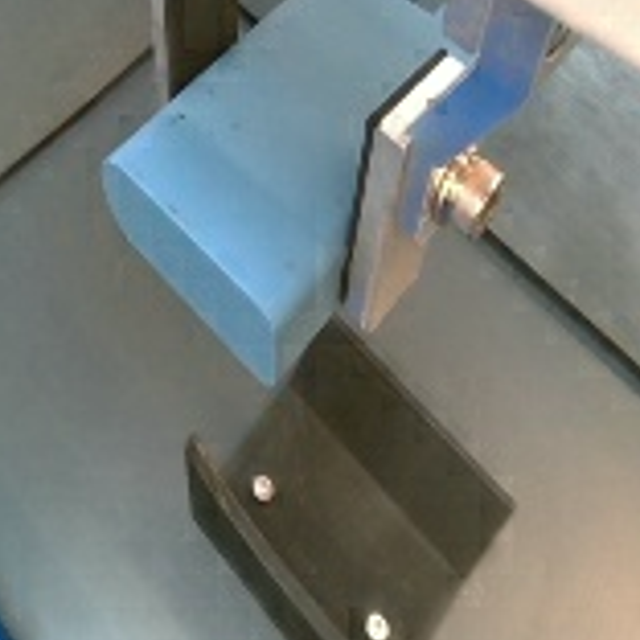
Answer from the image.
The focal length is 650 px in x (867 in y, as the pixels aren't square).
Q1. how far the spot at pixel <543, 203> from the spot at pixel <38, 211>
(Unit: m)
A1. 0.314 m

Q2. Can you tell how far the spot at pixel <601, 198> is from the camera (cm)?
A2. 39.7 cm

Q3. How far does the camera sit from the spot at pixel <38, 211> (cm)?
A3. 39.1 cm

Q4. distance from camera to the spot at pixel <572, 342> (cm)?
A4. 40.6 cm

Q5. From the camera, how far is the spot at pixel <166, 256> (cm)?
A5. 14.3 cm

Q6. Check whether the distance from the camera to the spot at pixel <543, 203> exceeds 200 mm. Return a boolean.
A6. True

